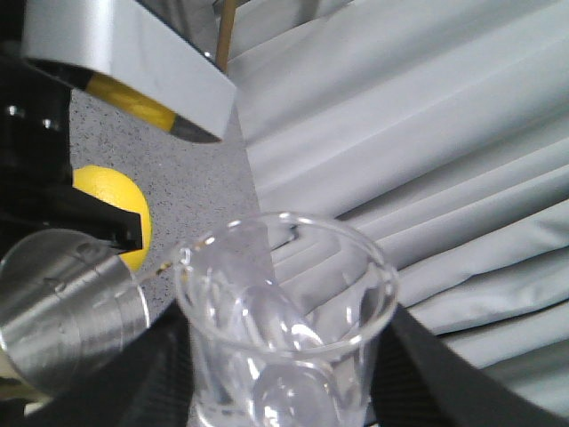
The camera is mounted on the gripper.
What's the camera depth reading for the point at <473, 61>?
62.7cm.
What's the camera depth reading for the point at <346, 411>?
11.0cm.
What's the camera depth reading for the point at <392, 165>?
60.1cm.
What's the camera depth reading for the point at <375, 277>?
11.8cm.
